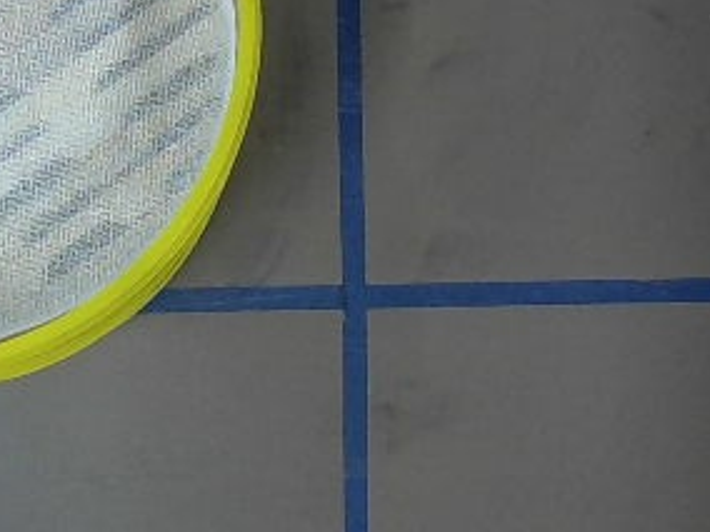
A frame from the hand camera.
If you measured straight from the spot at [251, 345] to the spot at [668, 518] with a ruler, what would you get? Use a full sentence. The segment joining the spot at [251, 345] and the spot at [668, 518] has a length of 18.8 centimeters.
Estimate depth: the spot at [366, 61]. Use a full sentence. The distance between the lens and the spot at [366, 61] is 47.0 centimeters.
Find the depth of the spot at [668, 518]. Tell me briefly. The spot at [668, 518] is at a depth of 49.8 centimeters.
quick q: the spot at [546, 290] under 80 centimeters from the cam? yep
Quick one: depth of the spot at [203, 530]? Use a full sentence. The spot at [203, 530] lies at roughly 48.2 centimeters from the camera.
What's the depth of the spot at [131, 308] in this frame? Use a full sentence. The camera's distance to the spot at [131, 308] comes out to 42.8 centimeters.
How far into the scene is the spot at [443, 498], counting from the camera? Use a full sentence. From where the picture was taken, the spot at [443, 498] is about 48.9 centimeters away.
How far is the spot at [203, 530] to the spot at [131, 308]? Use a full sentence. As the crow flies, the spot at [203, 530] to the spot at [131, 308] is 10.9 centimeters.
